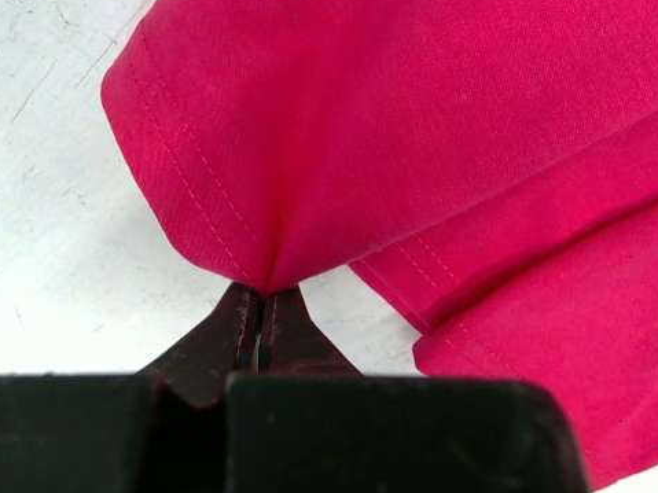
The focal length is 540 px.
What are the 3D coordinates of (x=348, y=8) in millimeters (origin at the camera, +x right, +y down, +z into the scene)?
(4, -51, 115)

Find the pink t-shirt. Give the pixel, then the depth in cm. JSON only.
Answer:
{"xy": [478, 98], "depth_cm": 11.9}

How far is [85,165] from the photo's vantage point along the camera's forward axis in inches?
6.96

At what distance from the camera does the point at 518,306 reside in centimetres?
17.1

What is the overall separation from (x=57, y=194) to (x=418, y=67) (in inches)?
5.41

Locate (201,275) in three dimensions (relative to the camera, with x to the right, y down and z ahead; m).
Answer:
(-0.048, 0.011, 0.198)

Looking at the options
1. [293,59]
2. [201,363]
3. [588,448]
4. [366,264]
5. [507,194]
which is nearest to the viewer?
[201,363]

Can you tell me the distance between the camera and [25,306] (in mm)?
224

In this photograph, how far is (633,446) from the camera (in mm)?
206

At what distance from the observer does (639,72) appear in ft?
0.38

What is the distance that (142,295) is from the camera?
209 millimetres

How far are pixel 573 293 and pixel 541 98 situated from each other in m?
0.07

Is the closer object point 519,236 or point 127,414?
point 127,414

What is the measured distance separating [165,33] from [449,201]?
8.0cm

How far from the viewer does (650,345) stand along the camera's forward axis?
0.592 ft

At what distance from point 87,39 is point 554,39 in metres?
0.12

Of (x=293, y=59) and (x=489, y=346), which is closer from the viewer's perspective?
(x=293, y=59)

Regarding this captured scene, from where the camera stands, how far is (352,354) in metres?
0.21
